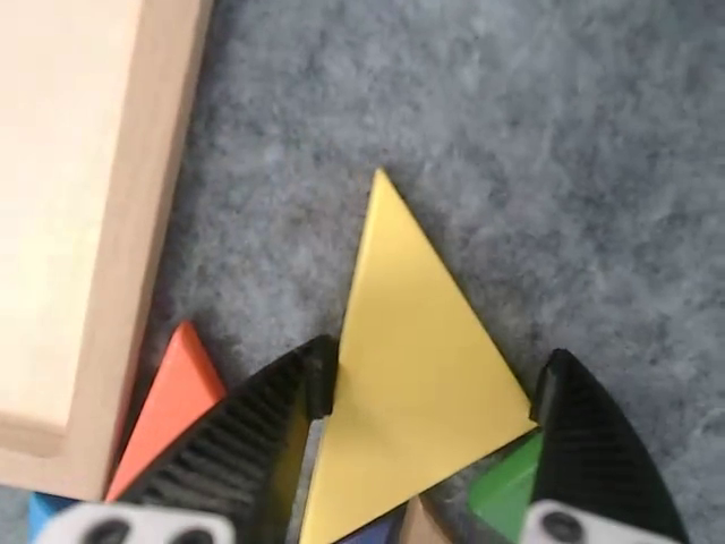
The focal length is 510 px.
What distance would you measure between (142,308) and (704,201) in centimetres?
12.5

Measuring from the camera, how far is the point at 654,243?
0.378 feet

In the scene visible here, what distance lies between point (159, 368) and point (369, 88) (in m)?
0.079

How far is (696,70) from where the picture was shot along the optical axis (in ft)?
0.344

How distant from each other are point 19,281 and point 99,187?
0.094 ft

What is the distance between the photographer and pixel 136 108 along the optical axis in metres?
0.100

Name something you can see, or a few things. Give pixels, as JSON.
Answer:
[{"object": "yellow triangle", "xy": [407, 339]}]

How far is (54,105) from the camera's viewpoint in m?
0.103

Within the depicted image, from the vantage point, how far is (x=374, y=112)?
0.105m

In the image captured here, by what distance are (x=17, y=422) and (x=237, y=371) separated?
5.2cm

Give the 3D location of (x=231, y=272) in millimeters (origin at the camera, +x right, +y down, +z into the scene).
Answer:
(-28, 1, 115)

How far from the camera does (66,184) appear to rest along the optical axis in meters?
0.107

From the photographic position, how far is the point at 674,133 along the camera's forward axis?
0.108 m

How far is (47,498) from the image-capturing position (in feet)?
0.410

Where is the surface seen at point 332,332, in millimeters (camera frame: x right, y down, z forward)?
(-6, 15, 118)
